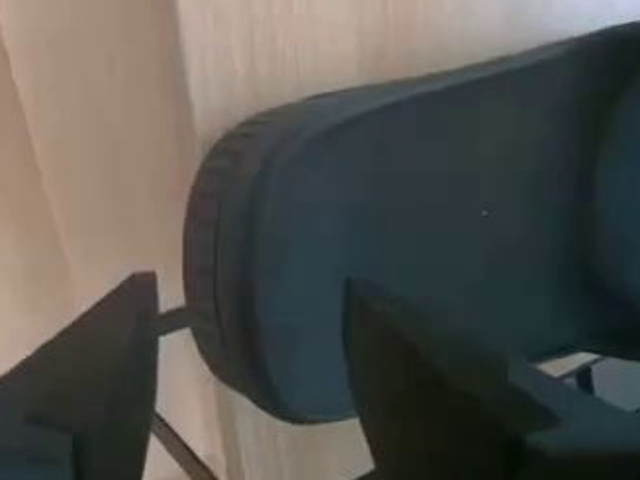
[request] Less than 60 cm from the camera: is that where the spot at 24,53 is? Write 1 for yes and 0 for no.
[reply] 1
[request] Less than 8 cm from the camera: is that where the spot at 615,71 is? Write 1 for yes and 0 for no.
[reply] 0
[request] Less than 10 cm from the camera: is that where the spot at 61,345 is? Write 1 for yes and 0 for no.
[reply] 1
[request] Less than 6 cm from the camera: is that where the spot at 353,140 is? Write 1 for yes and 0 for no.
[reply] 0
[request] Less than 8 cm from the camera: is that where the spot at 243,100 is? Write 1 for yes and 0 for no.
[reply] 0
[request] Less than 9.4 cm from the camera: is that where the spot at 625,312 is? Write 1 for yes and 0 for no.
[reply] 0
